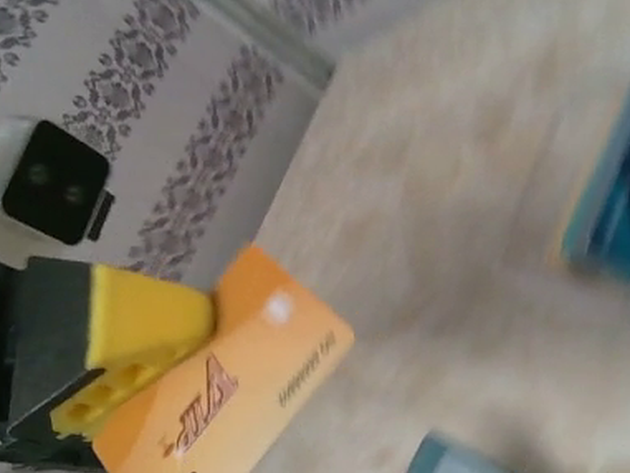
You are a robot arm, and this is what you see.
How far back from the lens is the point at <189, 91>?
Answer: around 81.3 centimetres
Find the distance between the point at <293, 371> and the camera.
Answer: around 18.8 centimetres
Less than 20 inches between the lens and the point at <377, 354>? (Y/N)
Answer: Y
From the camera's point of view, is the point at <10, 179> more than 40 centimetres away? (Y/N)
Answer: N
